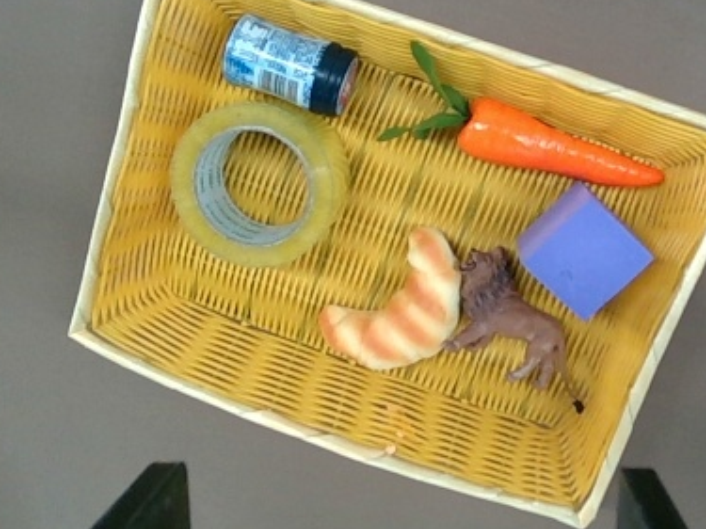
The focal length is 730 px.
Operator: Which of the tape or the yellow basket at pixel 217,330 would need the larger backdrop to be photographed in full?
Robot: the yellow basket
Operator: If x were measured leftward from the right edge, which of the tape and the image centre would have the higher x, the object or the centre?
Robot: the object
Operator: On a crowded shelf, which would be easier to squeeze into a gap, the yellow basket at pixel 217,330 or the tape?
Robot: the tape
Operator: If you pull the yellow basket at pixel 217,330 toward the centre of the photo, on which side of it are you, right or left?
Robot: right
